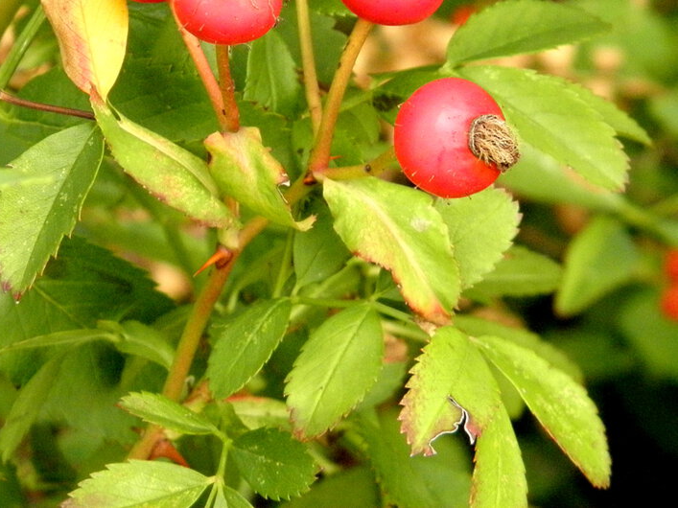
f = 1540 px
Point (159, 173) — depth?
6.4 inches
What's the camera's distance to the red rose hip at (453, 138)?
6.3 inches
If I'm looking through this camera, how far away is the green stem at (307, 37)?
7.1 inches
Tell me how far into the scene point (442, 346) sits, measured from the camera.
6.7 inches
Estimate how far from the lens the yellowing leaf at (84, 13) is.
6.8 inches
